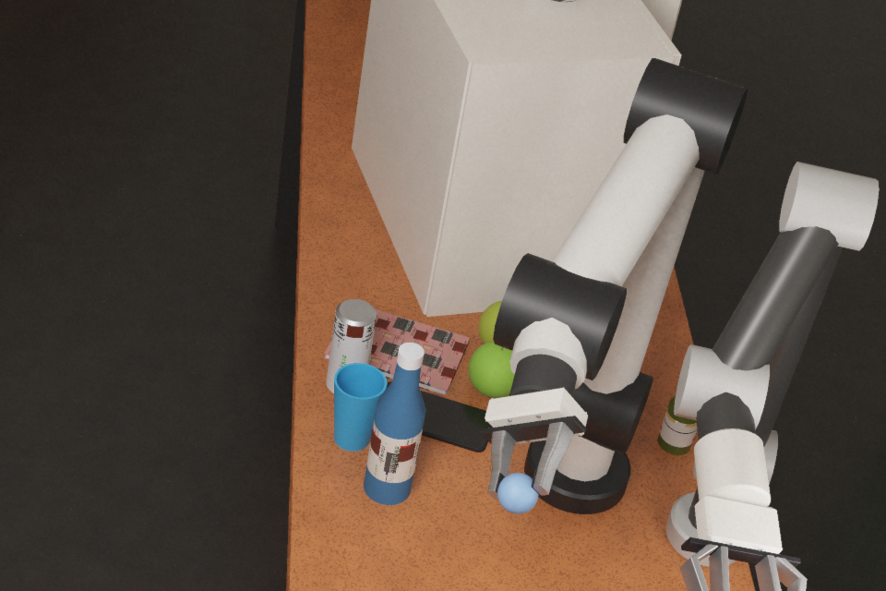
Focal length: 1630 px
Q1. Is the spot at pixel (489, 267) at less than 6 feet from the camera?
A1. No

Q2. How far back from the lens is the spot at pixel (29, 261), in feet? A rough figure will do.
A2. 11

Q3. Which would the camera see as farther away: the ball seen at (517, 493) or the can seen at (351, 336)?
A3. can

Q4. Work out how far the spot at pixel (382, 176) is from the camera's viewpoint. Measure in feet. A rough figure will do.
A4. 8

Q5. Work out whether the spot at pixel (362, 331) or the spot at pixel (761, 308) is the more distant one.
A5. spot at pixel (362, 331)

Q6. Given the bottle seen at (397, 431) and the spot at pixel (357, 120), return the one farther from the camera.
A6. spot at pixel (357, 120)

